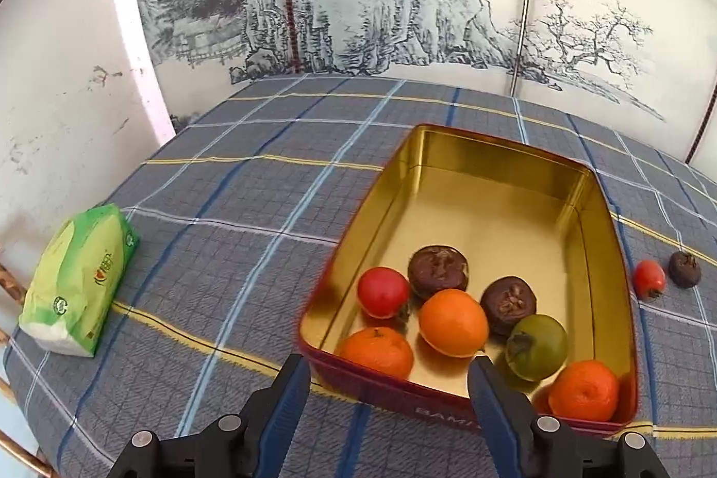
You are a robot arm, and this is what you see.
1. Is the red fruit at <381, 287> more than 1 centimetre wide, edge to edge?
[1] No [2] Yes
2
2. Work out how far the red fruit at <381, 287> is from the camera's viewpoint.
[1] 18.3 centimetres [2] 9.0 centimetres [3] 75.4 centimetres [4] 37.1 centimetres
1
